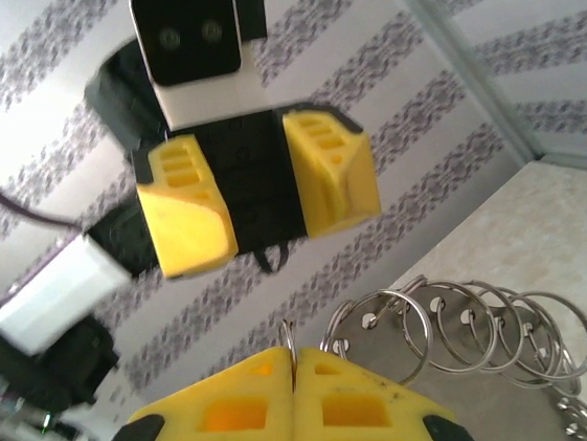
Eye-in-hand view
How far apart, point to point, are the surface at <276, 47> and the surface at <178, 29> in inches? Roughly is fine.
approx. 24 inches

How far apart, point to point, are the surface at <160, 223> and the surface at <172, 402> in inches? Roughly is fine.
approx. 3 inches

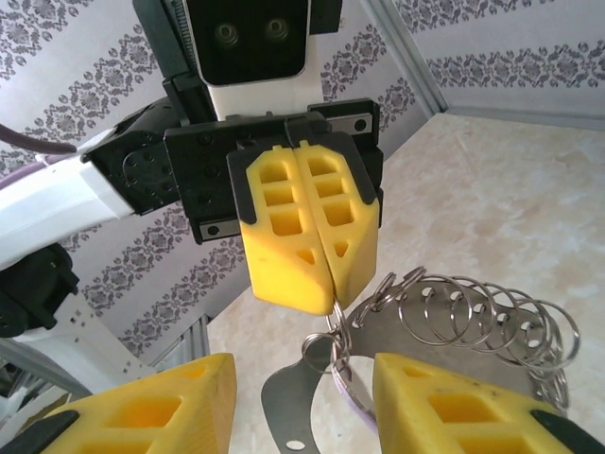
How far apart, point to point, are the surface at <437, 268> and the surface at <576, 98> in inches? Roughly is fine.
approx. 13 inches

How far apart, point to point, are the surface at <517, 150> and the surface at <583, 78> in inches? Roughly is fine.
approx. 5 inches

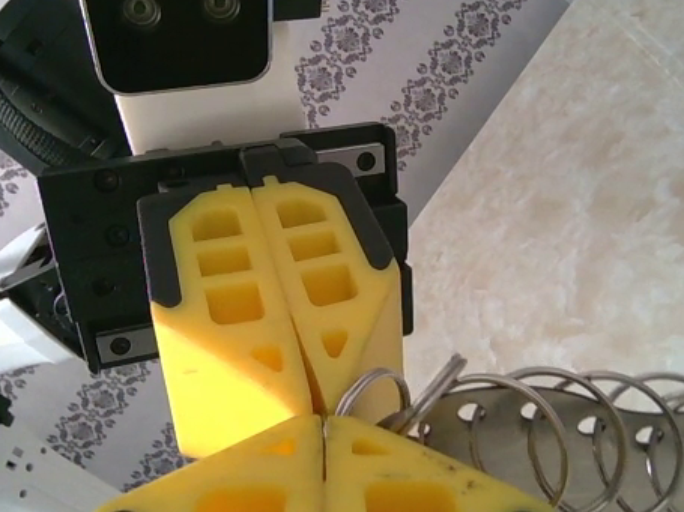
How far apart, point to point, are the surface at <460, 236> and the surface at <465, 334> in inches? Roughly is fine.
approx. 5 inches

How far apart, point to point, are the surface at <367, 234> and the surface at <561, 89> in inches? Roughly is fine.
approx. 24 inches

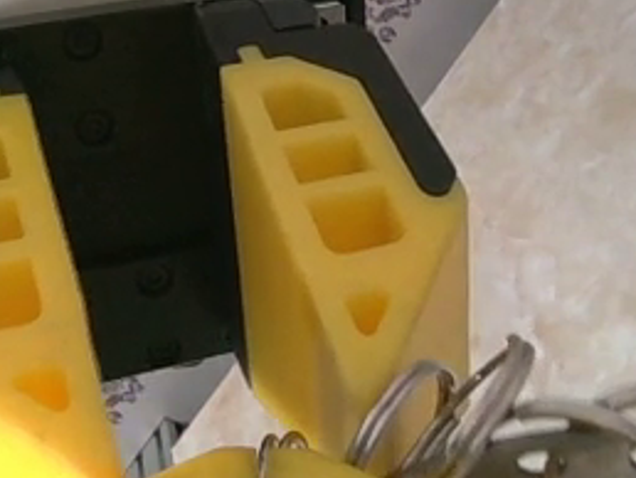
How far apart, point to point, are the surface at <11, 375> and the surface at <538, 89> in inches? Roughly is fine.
approx. 23 inches

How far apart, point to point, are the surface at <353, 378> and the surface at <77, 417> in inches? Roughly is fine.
approx. 1 inch

